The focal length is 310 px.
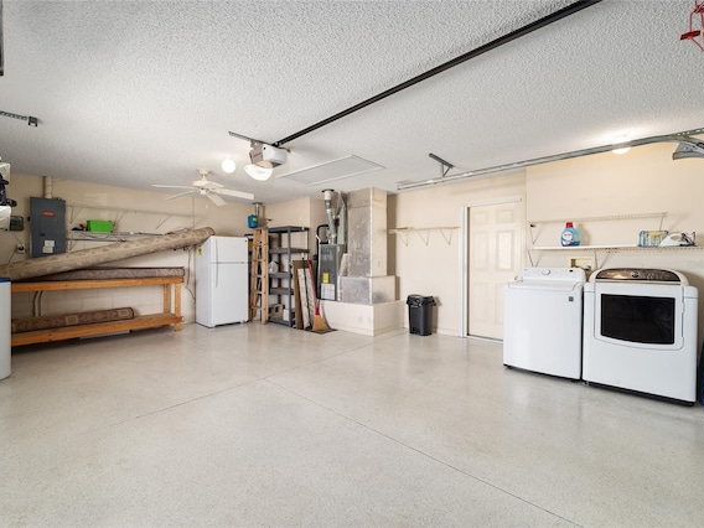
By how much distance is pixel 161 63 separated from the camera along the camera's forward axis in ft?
6.39

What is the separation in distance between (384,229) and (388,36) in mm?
4284

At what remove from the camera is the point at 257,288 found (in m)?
6.74

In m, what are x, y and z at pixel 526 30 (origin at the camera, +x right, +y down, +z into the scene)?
(0.93, -1.26, 1.75)

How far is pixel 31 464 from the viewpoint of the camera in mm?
1828

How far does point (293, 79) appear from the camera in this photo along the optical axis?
7.18 feet

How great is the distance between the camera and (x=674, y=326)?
2955mm

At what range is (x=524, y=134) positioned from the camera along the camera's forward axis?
329 centimetres

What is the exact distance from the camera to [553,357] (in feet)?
11.6

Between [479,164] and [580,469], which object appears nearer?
[580,469]

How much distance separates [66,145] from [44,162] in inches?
42.2

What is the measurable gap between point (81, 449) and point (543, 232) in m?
5.12

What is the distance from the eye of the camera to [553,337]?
3.54 meters

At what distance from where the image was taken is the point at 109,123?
280 cm

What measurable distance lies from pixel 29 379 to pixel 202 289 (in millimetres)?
3043

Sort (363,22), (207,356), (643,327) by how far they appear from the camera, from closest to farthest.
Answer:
(363,22), (643,327), (207,356)

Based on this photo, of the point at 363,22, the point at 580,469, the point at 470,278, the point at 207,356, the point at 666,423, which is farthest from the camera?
the point at 470,278

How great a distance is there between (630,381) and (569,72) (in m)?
2.81

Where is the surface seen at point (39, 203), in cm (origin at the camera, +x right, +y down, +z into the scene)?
(-478, -92, 452)

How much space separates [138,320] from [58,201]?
7.28ft

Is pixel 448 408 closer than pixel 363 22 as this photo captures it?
No

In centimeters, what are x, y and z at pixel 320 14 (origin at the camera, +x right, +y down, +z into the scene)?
(-17, -129, 162)

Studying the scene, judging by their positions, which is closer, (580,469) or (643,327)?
(580,469)
